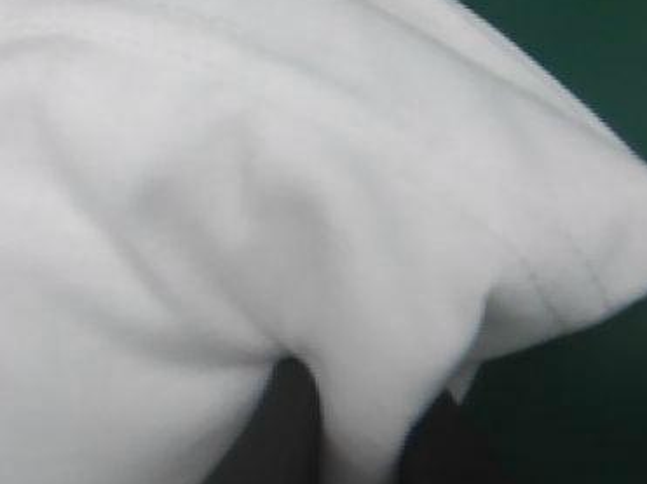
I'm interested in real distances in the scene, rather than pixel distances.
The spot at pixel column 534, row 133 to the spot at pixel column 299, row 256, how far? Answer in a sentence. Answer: The distance from the spot at pixel column 534, row 133 to the spot at pixel column 299, row 256 is 34 millimeters.
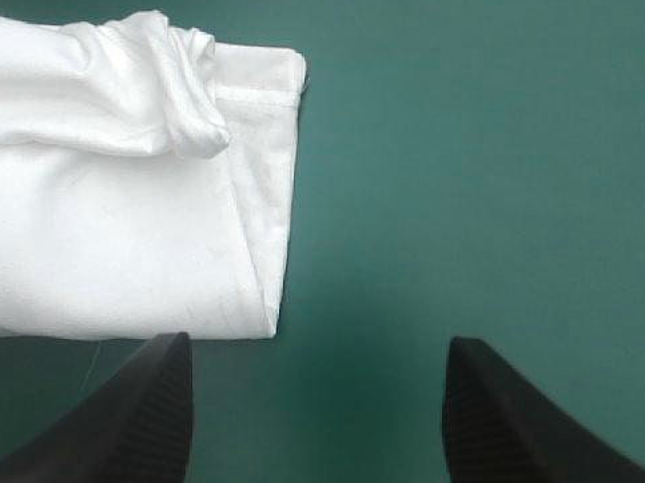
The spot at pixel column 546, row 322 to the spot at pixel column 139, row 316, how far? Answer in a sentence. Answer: The distance from the spot at pixel column 546, row 322 to the spot at pixel column 139, row 316 is 161 millimeters.
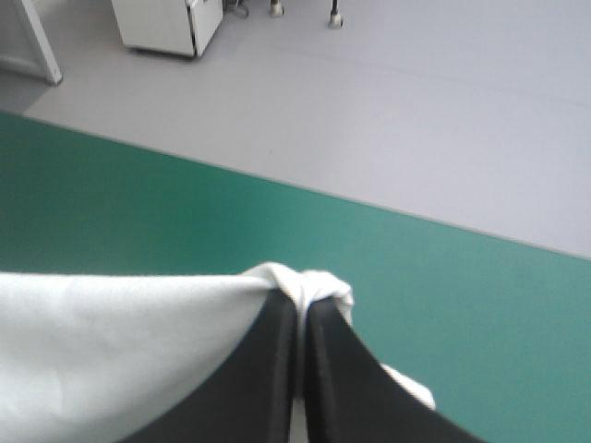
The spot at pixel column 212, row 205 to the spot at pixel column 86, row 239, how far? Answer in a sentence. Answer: The distance from the spot at pixel column 212, row 205 to the spot at pixel column 86, row 239 is 182 millimeters.
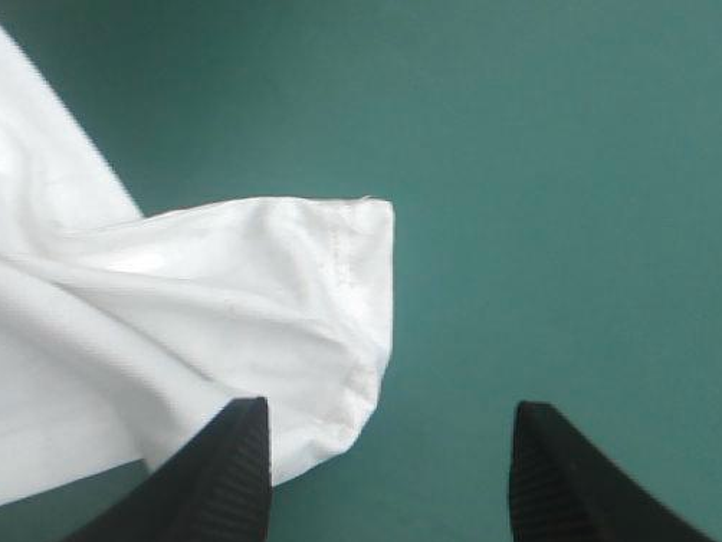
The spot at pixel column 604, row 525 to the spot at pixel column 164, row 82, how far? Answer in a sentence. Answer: The distance from the spot at pixel column 604, row 525 to the spot at pixel column 164, row 82 is 223 millimeters.
